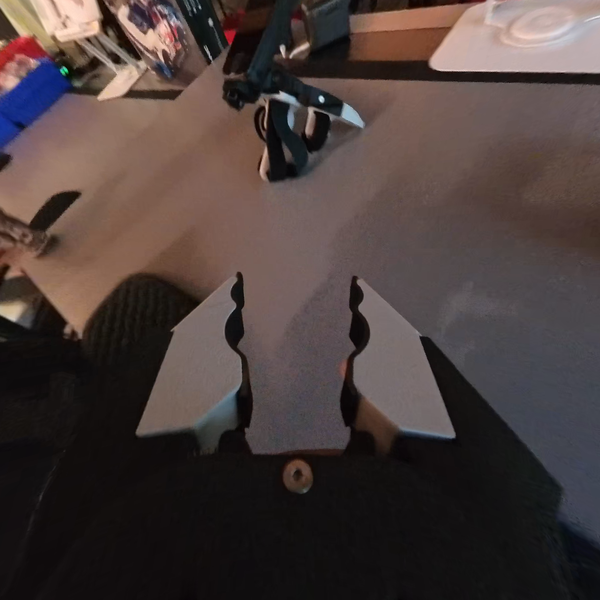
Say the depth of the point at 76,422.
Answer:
It's 0.279 m away.
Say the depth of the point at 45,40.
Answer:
It's 1.752 m away.
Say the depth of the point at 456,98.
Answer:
It's 0.326 m away.
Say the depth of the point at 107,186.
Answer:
It's 0.501 m away.
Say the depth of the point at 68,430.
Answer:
It's 0.273 m away.
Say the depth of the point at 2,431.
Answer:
It's 0.244 m away.
